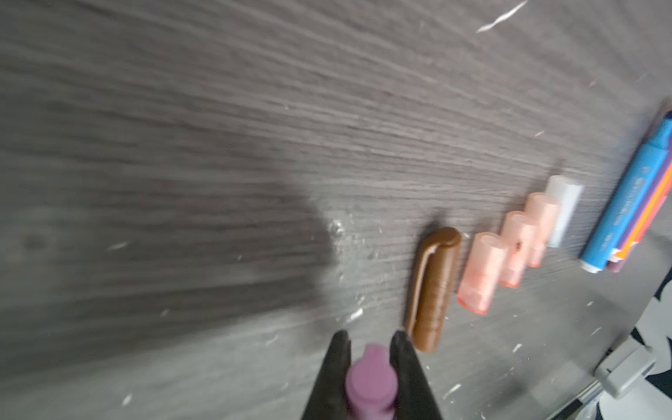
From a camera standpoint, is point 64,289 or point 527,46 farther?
point 527,46

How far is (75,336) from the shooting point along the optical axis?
0.261 ft

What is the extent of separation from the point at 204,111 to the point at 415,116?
62 mm

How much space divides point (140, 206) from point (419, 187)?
84 mm

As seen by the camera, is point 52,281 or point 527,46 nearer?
point 52,281

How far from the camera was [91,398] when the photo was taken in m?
0.089

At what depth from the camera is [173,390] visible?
0.099 meters

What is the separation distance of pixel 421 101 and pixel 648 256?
467 millimetres

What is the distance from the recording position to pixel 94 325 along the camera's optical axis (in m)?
0.080

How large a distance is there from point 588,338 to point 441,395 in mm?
304

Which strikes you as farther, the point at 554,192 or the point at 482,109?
the point at 554,192

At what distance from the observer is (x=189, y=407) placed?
0.105 meters

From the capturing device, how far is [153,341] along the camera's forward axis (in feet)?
0.291

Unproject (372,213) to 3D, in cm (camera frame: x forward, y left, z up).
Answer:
(10.4, -1.4, -0.1)

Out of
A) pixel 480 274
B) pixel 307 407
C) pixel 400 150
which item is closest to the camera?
pixel 307 407

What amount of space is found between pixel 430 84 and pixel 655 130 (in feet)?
0.783

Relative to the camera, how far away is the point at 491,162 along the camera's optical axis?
4.78 inches

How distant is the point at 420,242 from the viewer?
0.403 ft

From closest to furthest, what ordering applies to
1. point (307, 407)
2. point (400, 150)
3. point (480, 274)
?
point (307, 407) → point (400, 150) → point (480, 274)

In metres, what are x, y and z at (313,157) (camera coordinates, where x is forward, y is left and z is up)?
(0.084, 0.006, 0.014)

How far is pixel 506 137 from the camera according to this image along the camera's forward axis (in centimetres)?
11.8

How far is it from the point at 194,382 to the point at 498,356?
0.214 metres

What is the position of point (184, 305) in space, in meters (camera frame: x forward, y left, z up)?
(0.088, 0.040, -0.024)
